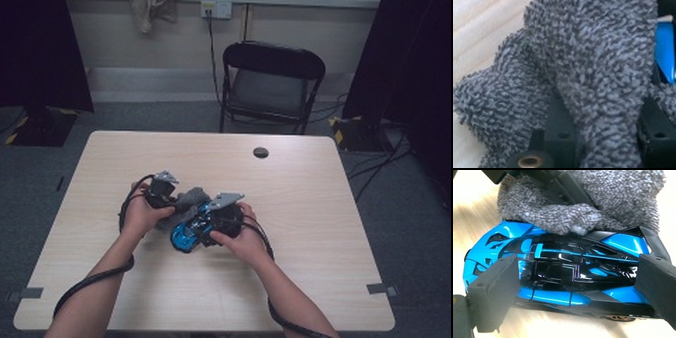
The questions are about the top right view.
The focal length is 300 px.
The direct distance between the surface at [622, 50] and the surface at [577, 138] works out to 1.0 inches.
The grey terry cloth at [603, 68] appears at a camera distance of 3.0 inches.
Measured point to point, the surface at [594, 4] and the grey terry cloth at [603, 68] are 0.7 inches apart.
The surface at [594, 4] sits 3.2 inches from the camera.
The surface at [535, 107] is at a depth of 3.8 inches.
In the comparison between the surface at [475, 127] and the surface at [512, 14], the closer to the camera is the surface at [475, 127].
